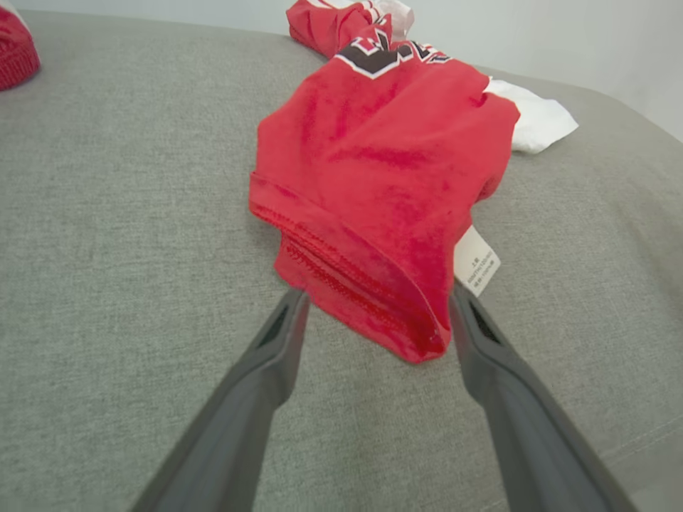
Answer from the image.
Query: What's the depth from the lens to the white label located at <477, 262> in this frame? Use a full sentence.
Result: From the lens, the white label located at <477, 262> is about 171 millimeters away.
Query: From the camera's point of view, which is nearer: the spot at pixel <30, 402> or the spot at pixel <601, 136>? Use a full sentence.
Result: Of the spot at pixel <30, 402> and the spot at pixel <601, 136>, the shallower in depth is the spot at pixel <30, 402>.
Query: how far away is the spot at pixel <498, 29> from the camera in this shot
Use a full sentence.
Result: The spot at pixel <498, 29> sits 626 millimeters from the camera.
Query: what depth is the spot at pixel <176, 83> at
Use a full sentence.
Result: The scene depth at the spot at pixel <176, 83> is 225 millimeters.
